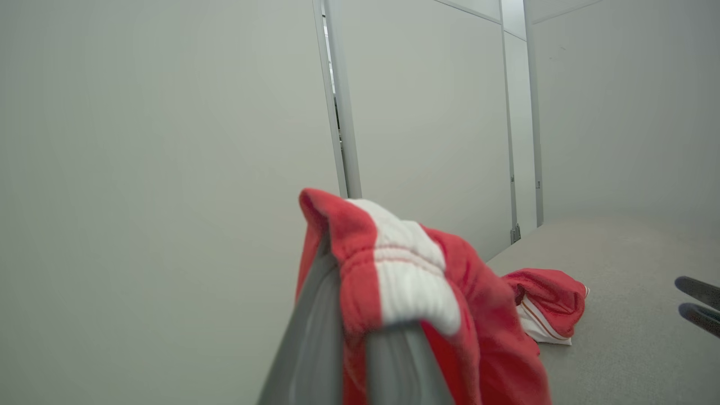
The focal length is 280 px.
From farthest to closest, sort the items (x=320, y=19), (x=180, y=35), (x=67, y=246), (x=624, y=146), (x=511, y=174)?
(x=511, y=174), (x=624, y=146), (x=320, y=19), (x=180, y=35), (x=67, y=246)

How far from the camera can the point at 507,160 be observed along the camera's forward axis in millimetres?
1430

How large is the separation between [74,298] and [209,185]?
27.4cm

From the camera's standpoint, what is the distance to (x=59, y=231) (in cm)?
40.2

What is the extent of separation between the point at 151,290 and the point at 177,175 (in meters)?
0.21

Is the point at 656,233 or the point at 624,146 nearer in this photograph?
the point at 656,233

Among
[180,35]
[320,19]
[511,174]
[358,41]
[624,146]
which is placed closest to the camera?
[180,35]

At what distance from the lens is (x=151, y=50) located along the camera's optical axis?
472 millimetres

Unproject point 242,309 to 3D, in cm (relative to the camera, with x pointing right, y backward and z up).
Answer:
(-25.7, -59.5, -25.2)

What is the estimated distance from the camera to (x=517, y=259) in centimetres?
77.1

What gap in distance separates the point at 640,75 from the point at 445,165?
806mm

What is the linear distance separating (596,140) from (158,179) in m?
1.55

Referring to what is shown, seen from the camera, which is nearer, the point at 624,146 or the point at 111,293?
the point at 111,293

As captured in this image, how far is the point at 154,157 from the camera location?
48.2 centimetres

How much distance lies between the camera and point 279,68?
0.63m

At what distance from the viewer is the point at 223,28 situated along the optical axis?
1.794 ft

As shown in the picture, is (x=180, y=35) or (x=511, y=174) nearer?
(x=180, y=35)

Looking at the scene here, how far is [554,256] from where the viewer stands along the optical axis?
2.421 feet

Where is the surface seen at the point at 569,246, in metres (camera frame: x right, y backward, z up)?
(0.612, -0.787, -0.150)

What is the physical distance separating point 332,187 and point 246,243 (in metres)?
0.26

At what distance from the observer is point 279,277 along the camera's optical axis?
2.135 feet

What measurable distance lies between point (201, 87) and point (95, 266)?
14.37 inches

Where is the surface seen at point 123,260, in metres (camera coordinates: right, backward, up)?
(-0.407, -0.457, -0.112)
